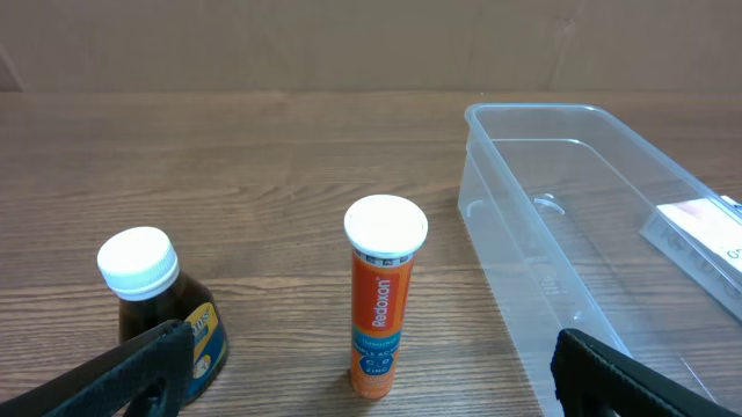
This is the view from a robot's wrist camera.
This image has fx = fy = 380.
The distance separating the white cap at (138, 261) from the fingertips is 12.4 cm.
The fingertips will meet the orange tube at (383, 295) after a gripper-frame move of 0.5 cm to the right, 2.8 cm down and 5.3 cm forward.
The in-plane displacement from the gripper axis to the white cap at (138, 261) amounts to 10.3 cm to the left and 2.1 cm down.
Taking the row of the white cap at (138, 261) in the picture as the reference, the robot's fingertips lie below it.
